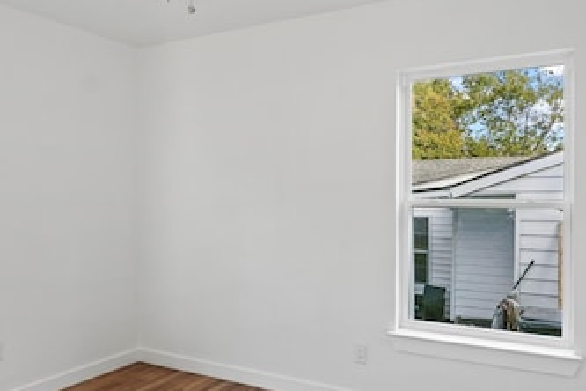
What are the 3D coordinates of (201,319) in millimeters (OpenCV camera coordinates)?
(-709, 950, 3977)

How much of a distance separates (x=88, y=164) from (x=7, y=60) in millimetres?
908

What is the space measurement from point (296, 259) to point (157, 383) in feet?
4.51

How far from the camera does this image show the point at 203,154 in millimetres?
3993

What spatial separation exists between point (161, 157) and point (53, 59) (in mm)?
1058

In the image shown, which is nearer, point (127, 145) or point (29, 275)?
point (29, 275)

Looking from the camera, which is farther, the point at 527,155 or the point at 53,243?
the point at 53,243

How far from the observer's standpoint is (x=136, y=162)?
4275 millimetres

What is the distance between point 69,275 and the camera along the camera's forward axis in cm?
371

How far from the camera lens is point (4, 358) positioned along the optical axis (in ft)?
10.7

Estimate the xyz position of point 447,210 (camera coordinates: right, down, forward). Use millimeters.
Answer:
(940, 93, 3276)

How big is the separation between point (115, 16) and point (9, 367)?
2410mm

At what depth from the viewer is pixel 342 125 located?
3.46m

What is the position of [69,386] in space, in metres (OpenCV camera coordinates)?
(-1.60, 1.36, 3.65)

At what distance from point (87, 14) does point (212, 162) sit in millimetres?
1324

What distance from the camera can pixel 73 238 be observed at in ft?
12.3

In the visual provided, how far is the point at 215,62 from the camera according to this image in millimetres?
3933

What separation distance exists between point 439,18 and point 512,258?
57.8 inches

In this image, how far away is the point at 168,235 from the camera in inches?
163

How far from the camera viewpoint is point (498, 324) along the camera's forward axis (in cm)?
313
